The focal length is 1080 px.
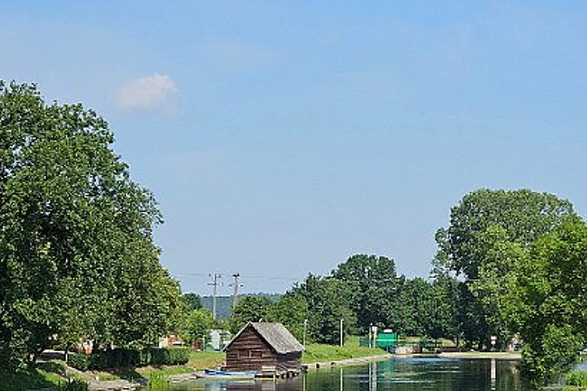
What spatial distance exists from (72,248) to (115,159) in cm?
687

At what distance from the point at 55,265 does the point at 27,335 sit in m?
4.72

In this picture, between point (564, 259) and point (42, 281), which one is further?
point (42, 281)

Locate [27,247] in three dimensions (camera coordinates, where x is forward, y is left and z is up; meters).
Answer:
(68.17, 16.58, -3.23)

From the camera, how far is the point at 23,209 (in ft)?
216

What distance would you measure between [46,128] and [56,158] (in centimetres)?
375

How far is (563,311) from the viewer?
175ft

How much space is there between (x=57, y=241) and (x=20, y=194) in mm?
6114

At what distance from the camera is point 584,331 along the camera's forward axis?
5324 centimetres

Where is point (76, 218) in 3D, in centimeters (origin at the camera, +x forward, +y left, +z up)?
(6789, 1349, -143)

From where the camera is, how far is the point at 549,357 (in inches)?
2167

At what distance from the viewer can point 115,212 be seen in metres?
73.6

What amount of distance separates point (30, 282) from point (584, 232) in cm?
3411

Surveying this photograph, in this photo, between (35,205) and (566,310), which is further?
(35,205)

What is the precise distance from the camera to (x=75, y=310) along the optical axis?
230 feet

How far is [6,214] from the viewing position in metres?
65.3

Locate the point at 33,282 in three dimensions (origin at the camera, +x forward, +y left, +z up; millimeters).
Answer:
(68146, 16242, -5469)

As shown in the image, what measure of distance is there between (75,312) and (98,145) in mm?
11072

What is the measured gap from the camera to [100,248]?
235 ft

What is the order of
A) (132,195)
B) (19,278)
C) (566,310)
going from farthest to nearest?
(132,195) > (19,278) > (566,310)

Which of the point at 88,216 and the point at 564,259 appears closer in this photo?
the point at 564,259

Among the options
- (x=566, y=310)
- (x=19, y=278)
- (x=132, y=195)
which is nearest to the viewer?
(x=566, y=310)

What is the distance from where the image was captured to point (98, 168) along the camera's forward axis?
7167 cm
